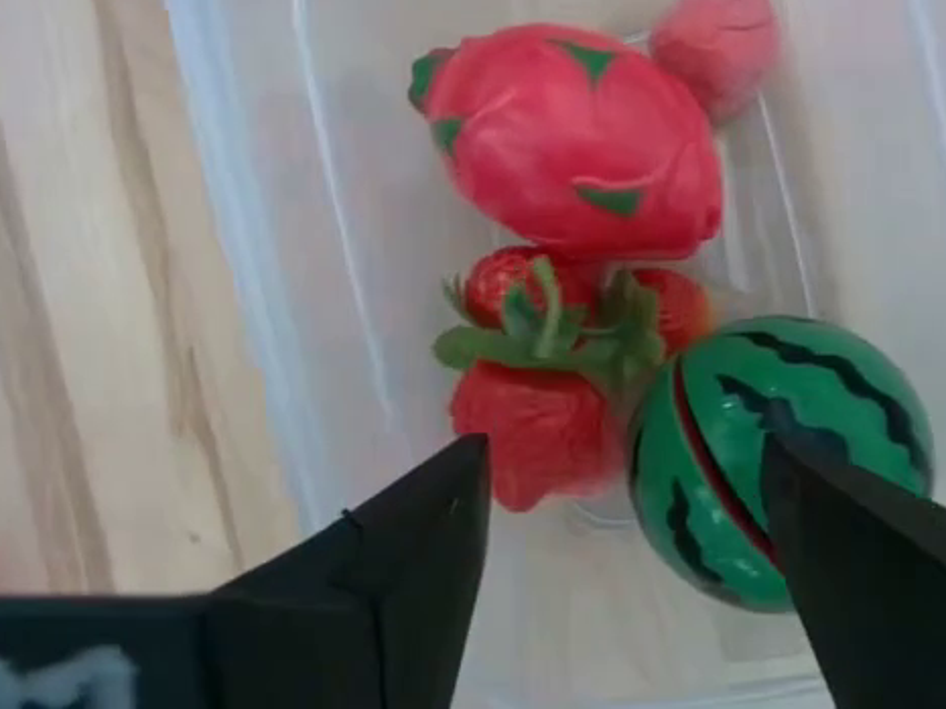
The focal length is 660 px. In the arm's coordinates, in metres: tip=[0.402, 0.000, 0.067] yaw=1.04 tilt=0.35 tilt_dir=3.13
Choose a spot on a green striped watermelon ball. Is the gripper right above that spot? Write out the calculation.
Green striped watermelon ball: pixel (835, 399)
Going straight down, the gripper lands at: (635, 433)
Gap right in the image ~ 0.037 m
Gap up in the image ~ 0.009 m
Image right, in the arm's axes = (cos(yaw), sin(yaw)) = (cos(1.04), sin(1.04)) = (0.506, 0.862)
Image up, in the arm's axes = (-sin(yaw), cos(yaw)) = (-0.862, 0.506)
Move = gap right * image right + gap up * image up = 0.037 * (0.506, 0.862) + 0.009 * (-0.862, 0.506) = (0.011, 0.036) m
Goal = tip + move = (0.402, 0.000) + (0.011, 0.036) = (0.413, 0.036) m
Distance to move = sqrt(0.011**2 + 0.036**2) = 0.038 m
Lined up (within 0.02 m)? 0.038 >= 0.02, so no
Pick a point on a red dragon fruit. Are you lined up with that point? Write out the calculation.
Red dragon fruit: pixel (569, 141)
Going straight down, the gripper lands at: (635, 433)
Gap right in the image ~ -0.013 m
Gap up in the image ~ 0.057 m
Image right, in the arm's axes = (cos(yaw), sin(yaw)) = (cos(1.04), sin(1.04)) = (0.506, 0.862)
Image up, in the arm's axes = (-sin(yaw), cos(yaw)) = (-0.862, 0.506)
Move = gap right * image right + gap up * image up = -0.013 * (0.506, 0.862) + 0.057 * (-0.862, 0.506) = (-0.056, 0.018) m
Goal = tip + move = (0.402, 0.000) + (-0.056, 0.018) = (0.346, 0.018) m
Distance to move = sqrt((-0.056)**2 + 0.018**2) = 0.059 m
Lined up (within 0.02 m)? 0.059 >= 0.02, so no
